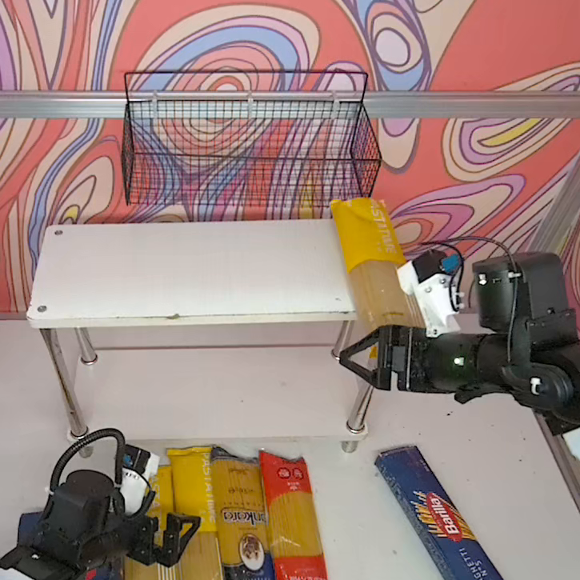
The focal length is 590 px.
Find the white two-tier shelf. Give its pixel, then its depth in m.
(271, 273), 0.802 m
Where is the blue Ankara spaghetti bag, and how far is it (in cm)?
(247, 519), 91.3 cm
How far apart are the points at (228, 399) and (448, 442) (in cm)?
40.4
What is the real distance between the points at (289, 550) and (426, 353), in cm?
41.5
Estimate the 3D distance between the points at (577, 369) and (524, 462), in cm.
66.6
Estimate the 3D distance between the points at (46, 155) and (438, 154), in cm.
68.1
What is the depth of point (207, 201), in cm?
109.5
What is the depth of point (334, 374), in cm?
110.3
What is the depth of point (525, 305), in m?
0.494
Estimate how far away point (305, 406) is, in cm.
99.3
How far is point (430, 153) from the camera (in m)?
1.019
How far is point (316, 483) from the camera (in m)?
0.980
